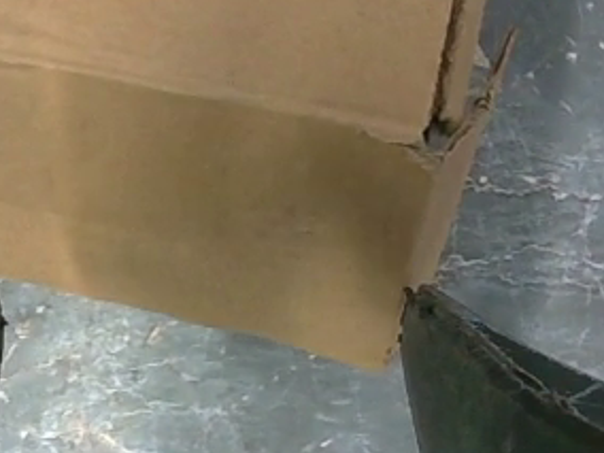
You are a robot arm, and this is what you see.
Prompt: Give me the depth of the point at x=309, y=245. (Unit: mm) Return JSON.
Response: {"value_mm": 150}

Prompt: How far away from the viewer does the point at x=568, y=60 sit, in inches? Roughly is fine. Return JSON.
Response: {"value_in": 8}

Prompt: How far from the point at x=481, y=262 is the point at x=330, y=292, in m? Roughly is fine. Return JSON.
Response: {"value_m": 0.06}

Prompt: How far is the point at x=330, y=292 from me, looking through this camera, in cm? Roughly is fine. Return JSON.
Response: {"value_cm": 16}

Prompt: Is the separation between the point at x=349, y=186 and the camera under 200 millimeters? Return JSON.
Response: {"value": true}

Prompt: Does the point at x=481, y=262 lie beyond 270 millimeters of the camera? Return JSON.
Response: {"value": false}

